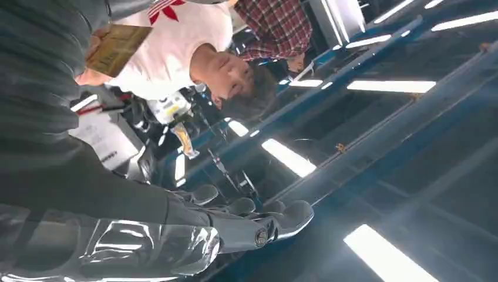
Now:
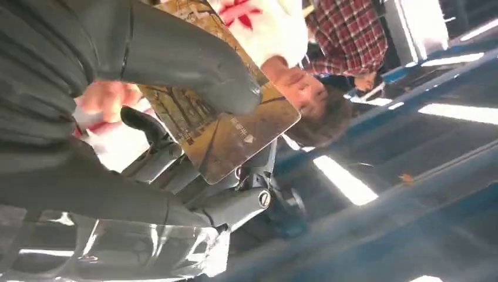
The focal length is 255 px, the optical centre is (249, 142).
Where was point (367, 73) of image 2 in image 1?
[297, 55]
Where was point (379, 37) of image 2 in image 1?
[303, 21]
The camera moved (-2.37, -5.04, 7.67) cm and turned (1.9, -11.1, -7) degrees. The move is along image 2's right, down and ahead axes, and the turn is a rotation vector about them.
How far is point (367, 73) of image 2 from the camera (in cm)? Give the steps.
In image 1: (297, 55)
Lens distortion: small
With the camera's turn undone = (297, 55) rotated by (-1.9, 11.1, 7) degrees = (360, 69)
Parallax in x = 360 - 367 = -7 px, too small to triangulate
Estimated depth: about 192.6 cm
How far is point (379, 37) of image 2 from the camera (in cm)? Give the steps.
In image 1: (303, 21)
Lens distortion: small
With the camera's turn undone = (303, 21) rotated by (-1.9, 11.1, 7) degrees = (371, 34)
Parallax in x = 371 - 379 = -8 px, too small to triangulate
Estimated depth: about 185.6 cm
